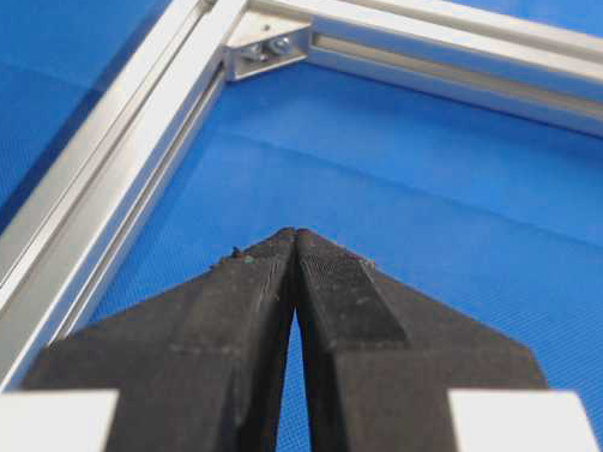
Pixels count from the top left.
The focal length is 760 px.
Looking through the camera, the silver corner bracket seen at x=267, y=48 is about 33 centimeters away.
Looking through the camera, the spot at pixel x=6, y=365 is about 22 centimeters away.
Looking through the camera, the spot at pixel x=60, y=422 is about 7 centimeters away.
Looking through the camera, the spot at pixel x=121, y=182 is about 26 centimeters away.
